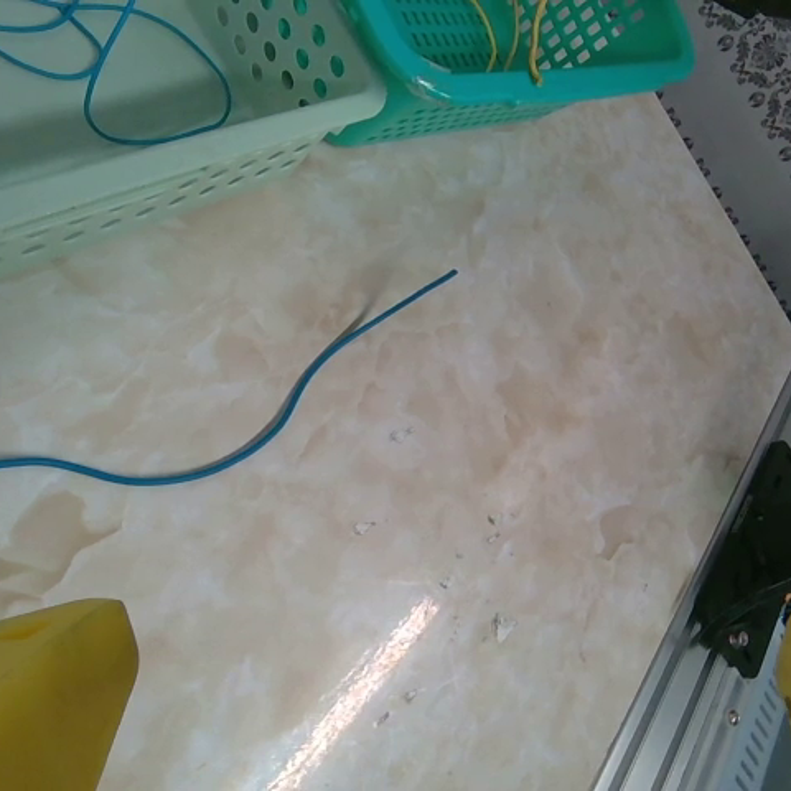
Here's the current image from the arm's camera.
In the picture from the camera on the wrist, what's the up/down difference between the teal basket at [603, 48] and the gripper's direction line in cm? A rough figure will do.
up 9 cm
how far left right up down to get on the white basket at [32, 188]
In cm, please. A rough figure will do.
left 12 cm and up 5 cm
how far ahead of the gripper tips is the white basket at [32, 188] along its axis
In cm, please. A rough figure will do.
12 cm
How should I move, left or right, to get my gripper in line with the teal basket at [603, 48]?
right
